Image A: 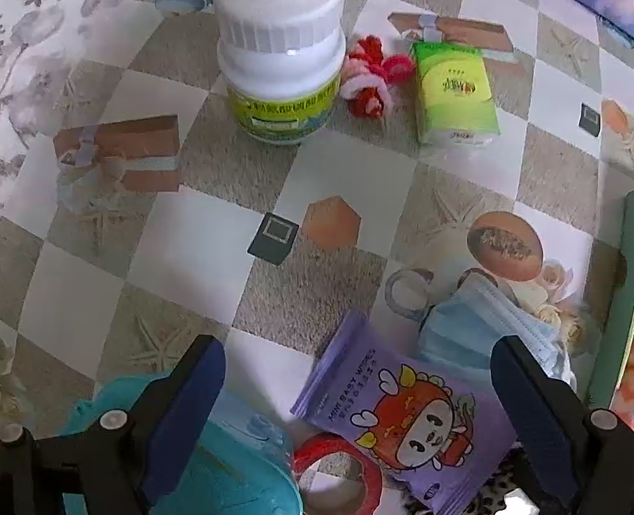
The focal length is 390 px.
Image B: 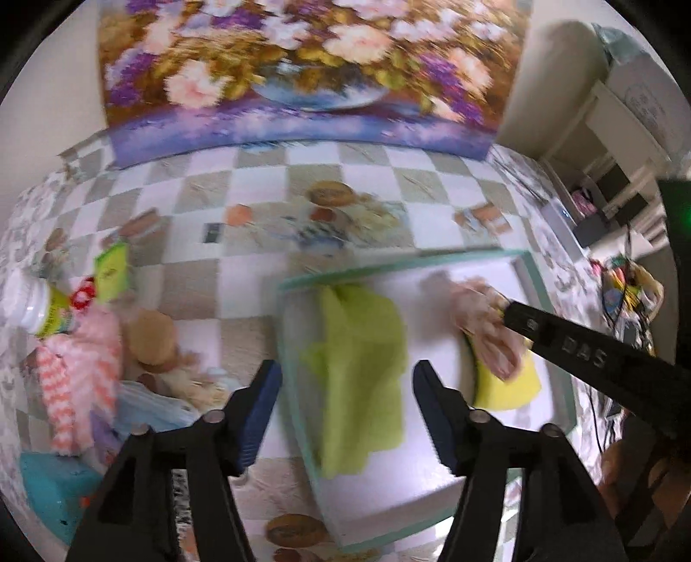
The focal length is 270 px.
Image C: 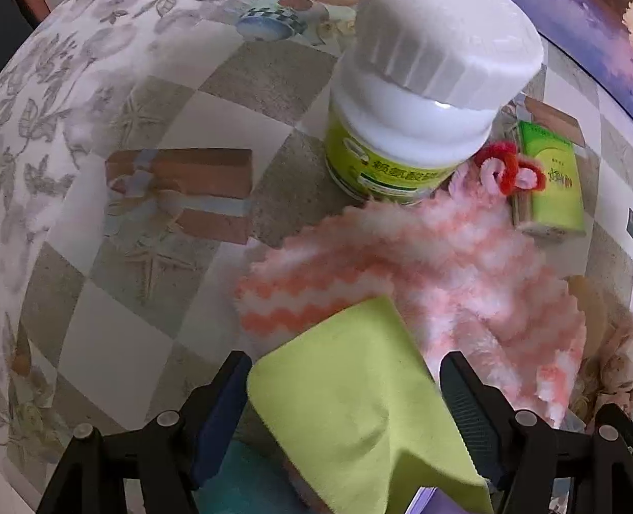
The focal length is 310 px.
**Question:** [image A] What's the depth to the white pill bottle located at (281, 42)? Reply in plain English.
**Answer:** The distance from the camera to the white pill bottle located at (281, 42) comes out to 12.6 cm.

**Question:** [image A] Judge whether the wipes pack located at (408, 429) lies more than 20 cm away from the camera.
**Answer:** nope

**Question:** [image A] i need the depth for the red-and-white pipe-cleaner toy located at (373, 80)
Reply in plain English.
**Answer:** The red-and-white pipe-cleaner toy located at (373, 80) is at a depth of 19.6 cm.

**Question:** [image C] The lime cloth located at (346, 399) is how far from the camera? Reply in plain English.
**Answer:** The range from the camera to the lime cloth located at (346, 399) is 10.4 cm.

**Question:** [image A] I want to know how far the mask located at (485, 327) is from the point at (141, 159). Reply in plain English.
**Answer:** Between the mask located at (485, 327) and the point at (141, 159), the distance is 21.4 cm.

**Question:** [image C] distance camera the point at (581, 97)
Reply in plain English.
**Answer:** Seen from the camera, the point at (581, 97) lies at a depth of 17.4 cm.

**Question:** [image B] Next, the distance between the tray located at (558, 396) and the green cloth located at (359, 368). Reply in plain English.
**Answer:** Measured point to point, the tray located at (558, 396) and the green cloth located at (359, 368) are 26.4 cm apart.

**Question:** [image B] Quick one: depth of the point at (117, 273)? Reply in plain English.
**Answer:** In camera coordinates, the point at (117, 273) has a depth of 19.2 cm.

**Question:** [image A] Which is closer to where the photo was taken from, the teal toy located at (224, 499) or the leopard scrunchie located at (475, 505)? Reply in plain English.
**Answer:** From the camera's viewpoint, the closer of the teal toy located at (224, 499) and the leopard scrunchie located at (475, 505) is the teal toy.

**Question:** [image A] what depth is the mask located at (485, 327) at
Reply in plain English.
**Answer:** The estimated depth of the mask located at (485, 327) from the camera is 18.2 cm.

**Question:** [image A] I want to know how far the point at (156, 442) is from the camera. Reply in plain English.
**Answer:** Relative to the camera, the point at (156, 442) sits at a depth of 7.2 cm.

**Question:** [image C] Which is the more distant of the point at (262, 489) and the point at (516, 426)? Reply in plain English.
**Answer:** Of the two, the point at (262, 489) and the point at (516, 426), the farther is the point at (262, 489).

